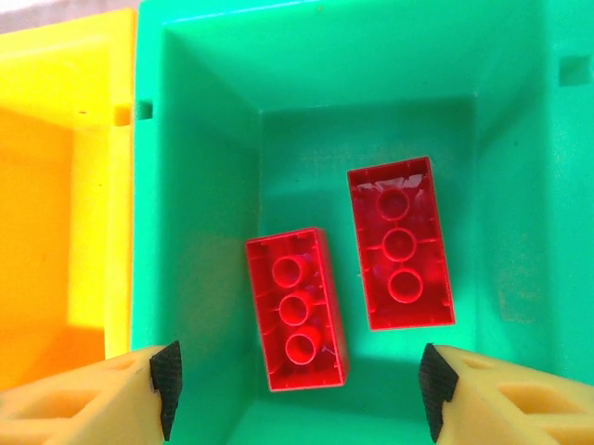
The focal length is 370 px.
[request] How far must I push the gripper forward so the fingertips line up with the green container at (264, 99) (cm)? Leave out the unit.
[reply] 10.5
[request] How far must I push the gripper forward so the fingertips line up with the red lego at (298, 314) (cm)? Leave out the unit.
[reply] 5.4
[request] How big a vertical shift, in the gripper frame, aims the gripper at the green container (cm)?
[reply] up 5.2
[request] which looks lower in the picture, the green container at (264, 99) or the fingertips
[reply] the fingertips
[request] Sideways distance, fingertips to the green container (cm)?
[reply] left 1.5
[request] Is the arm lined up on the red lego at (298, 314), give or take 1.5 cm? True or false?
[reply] false
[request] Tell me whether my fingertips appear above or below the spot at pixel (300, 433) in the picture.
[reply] above
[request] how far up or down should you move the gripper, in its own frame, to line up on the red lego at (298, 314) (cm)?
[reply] down 2.9
